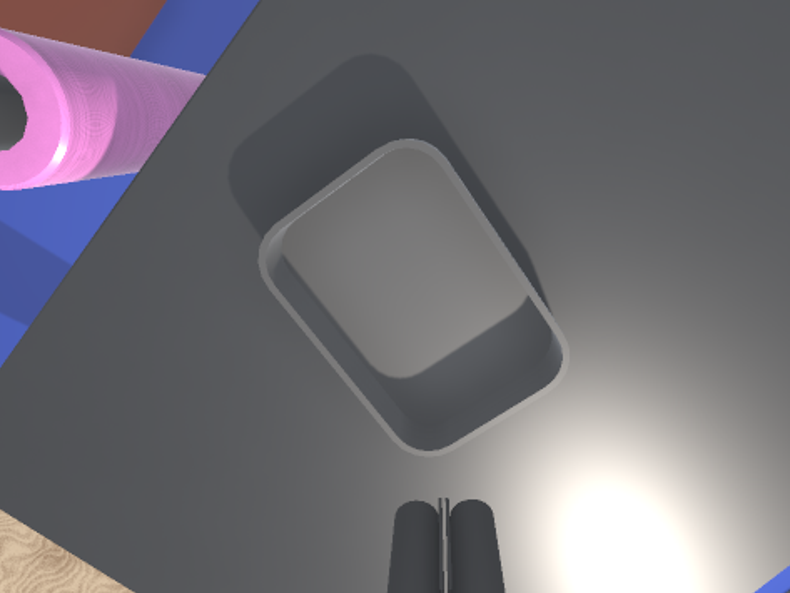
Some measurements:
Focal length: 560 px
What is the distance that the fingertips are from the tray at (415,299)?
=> From the fingertips, the distance to the tray comes to 0.265 m.
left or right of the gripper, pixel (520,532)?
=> From the hand's current position, pixel (520,532) is to the right.
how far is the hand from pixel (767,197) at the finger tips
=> Distance from the claw tips to pixel (767,197) is estimated at 0.337 m.
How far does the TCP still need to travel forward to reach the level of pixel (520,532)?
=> The along-axis distance from the fingertips to pixel (520,532) works out to 0.265 m.
